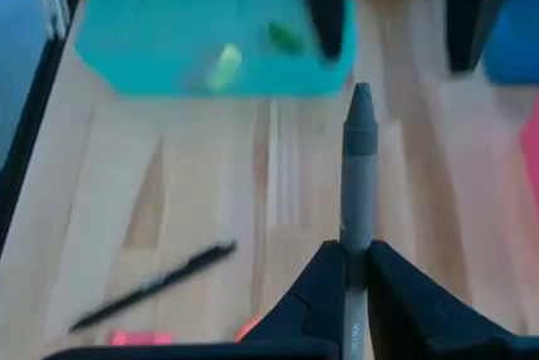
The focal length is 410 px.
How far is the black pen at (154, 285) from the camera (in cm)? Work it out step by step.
Physical span: about 14.6 cm
Edge pixels: (69, 331), (234, 243)
Span in pixels = sqrt((234 - 69)^2 + (331 - 243)^2) = 187 px
Distance from the camera = focal length * physical span / span in pixels = 410 * 14.6 / 187 = 32.0 cm
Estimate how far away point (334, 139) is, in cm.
40.4
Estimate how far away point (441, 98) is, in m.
0.429
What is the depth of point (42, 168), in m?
0.380
